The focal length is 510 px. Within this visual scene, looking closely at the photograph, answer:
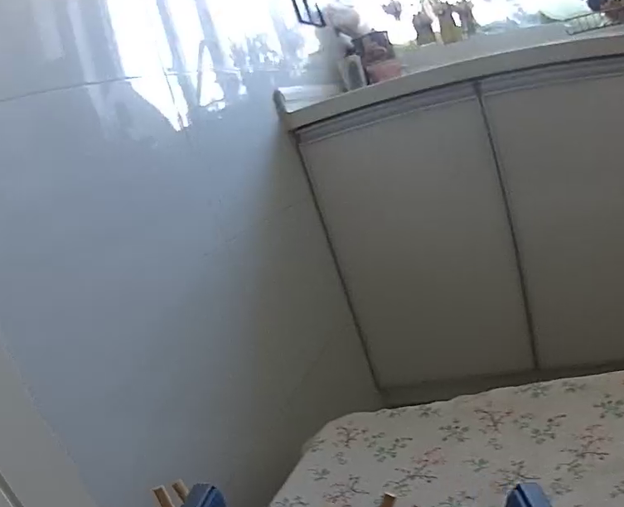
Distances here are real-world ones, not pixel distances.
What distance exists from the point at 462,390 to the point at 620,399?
0.656 m

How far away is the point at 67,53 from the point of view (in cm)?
59.1

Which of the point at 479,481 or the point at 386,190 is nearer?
the point at 479,481

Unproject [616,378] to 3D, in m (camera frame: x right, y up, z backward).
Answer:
(0.387, -0.144, -0.548)

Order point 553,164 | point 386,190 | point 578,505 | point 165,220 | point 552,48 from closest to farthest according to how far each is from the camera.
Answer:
point 578,505, point 165,220, point 552,48, point 553,164, point 386,190

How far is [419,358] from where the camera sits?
1.168 meters

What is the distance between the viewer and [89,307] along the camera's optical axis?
22.20 inches

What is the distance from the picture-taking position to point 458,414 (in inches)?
24.57

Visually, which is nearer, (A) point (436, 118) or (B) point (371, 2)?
(A) point (436, 118)

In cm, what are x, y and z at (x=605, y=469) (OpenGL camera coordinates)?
(30.8, -21.6, -43.3)

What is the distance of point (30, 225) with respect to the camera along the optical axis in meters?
0.511

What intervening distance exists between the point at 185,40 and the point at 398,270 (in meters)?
0.659

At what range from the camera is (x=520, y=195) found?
3.138 feet

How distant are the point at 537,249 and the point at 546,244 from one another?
22 millimetres

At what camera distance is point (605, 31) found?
1095mm

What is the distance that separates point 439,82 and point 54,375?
0.831 m

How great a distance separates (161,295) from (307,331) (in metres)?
0.391

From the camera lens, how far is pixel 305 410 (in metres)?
0.930

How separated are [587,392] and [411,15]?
1310 millimetres

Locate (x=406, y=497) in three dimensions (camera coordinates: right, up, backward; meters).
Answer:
(0.103, -0.269, -0.511)

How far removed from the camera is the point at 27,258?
1.643 feet

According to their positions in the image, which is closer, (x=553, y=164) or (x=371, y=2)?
(x=553, y=164)

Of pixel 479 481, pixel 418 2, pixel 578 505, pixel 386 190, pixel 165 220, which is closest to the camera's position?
pixel 578 505
